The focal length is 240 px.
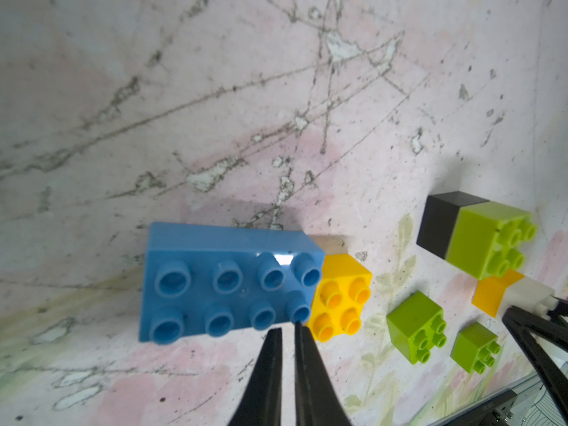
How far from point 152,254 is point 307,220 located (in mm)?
65

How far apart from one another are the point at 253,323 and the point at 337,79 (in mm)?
93

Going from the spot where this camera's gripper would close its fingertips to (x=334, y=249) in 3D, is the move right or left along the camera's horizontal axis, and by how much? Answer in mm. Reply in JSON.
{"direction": "right", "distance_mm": 24}

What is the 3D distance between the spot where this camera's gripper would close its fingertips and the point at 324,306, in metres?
0.02

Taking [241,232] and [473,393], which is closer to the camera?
[241,232]

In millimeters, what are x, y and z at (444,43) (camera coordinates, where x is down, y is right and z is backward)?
(-76, 77, -110)

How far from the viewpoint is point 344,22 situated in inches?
3.45

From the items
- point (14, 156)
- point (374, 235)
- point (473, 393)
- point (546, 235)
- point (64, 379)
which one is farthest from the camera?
point (473, 393)

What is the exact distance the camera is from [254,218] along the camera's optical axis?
100mm

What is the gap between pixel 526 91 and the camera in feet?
0.49

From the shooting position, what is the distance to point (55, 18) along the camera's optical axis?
0.194 feet

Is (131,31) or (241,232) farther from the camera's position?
(241,232)

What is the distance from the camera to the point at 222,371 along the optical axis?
0.393 ft

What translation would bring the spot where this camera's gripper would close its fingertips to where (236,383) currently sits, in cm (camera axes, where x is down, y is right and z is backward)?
(3.5, -2.7, -3.1)

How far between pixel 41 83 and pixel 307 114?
0.08 m

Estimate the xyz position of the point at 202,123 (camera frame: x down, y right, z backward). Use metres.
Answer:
(-0.028, -0.027, -0.080)

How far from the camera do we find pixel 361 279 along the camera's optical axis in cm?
11.0

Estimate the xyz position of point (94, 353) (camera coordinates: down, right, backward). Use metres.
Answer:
(0.049, -0.070, -0.092)

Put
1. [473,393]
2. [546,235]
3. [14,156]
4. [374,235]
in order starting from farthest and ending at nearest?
[473,393] > [546,235] > [374,235] > [14,156]

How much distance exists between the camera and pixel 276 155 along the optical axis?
9.4 centimetres

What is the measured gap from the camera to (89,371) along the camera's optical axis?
3.66 inches

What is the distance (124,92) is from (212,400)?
0.13 metres

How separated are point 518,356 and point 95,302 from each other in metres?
0.52

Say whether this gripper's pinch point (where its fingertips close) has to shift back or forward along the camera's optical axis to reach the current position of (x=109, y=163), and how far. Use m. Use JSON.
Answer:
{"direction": "back", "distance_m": 0.023}

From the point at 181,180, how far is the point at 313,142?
53 millimetres

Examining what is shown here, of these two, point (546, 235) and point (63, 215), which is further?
point (546, 235)

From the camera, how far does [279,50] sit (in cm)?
8.2
